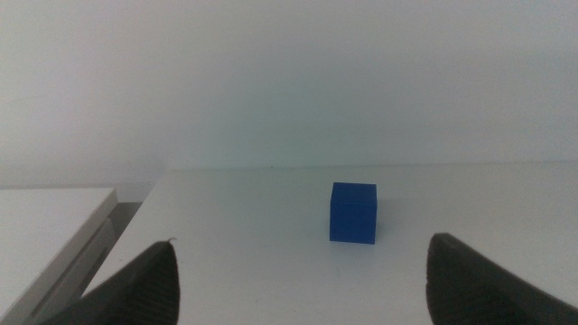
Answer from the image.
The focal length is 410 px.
| required lateral move for the blue cube | right |
| distance from camera to the blue cube | 0.456 m |
